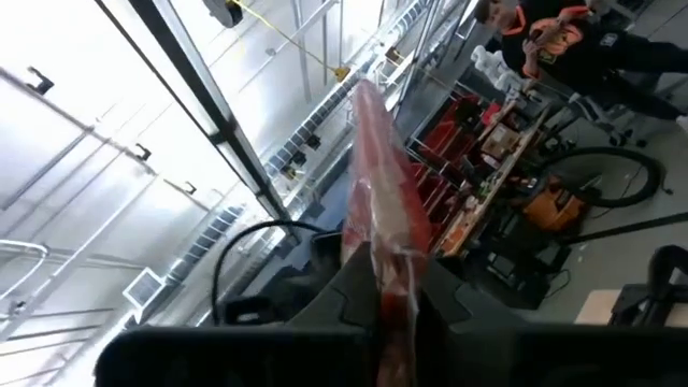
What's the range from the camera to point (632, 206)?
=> About 238.6 centimeters from the camera.
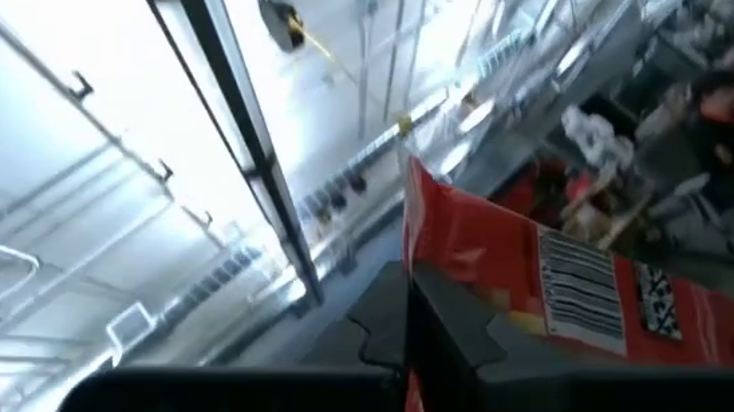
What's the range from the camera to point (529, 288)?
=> About 12.0 centimeters from the camera.
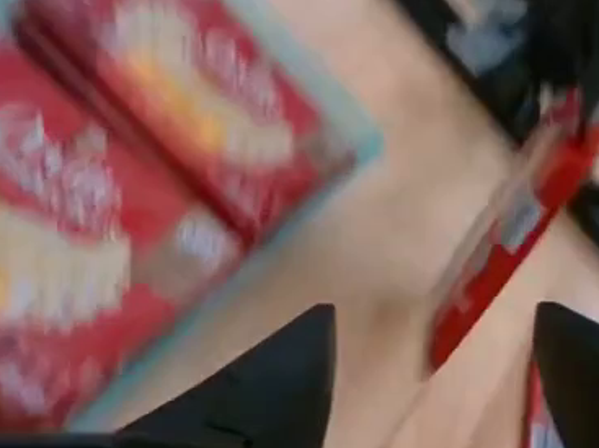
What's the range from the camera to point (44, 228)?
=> About 20.8 centimeters from the camera.
